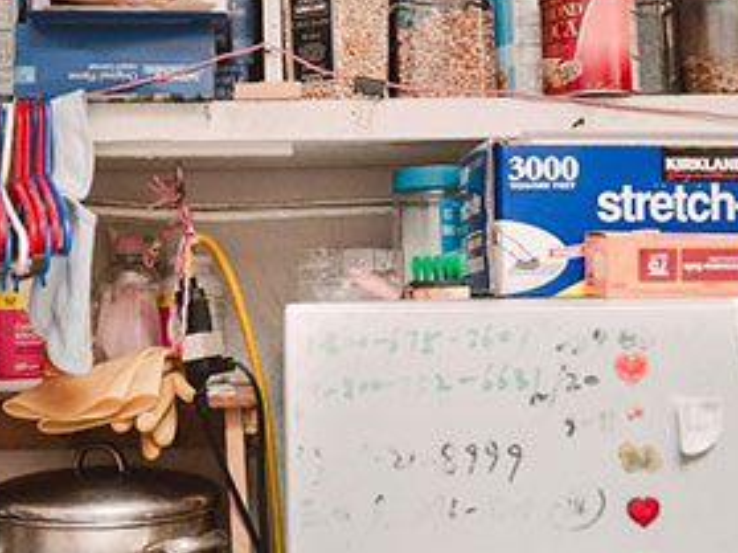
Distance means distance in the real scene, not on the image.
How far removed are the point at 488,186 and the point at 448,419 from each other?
1.37ft

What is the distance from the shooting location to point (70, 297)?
4.75 ft

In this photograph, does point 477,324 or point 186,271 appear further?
point 186,271

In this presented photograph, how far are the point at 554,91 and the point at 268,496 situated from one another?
70 cm

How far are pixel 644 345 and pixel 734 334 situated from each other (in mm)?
95

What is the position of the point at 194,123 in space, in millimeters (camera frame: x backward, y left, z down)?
(-1537, 238, -209)

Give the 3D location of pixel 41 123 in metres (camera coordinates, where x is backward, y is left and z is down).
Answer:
(-1.46, 0.43, -0.20)

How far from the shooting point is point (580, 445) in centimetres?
123

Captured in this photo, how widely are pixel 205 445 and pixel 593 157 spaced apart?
0.79 meters

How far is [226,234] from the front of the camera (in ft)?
6.34

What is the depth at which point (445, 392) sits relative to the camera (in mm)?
1220

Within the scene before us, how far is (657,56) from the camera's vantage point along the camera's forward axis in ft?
5.51

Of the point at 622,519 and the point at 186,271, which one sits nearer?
the point at 622,519

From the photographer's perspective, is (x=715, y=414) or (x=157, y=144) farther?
(x=157, y=144)

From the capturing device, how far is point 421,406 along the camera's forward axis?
122 cm

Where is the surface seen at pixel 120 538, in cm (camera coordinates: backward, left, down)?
(-147, 32, 33)

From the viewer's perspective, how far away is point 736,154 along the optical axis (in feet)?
5.08

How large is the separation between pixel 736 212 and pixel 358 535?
0.69 metres

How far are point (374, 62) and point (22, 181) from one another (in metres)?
0.52

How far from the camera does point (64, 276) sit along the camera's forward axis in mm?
1451

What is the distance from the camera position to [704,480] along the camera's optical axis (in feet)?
4.07
